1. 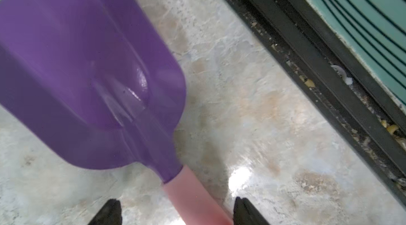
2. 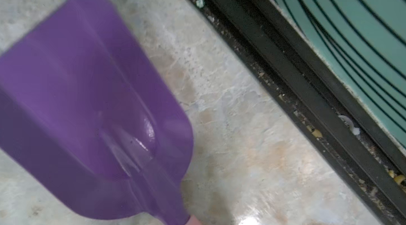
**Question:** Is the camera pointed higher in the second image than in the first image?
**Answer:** Yes

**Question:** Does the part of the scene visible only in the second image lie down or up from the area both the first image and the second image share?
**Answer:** Up

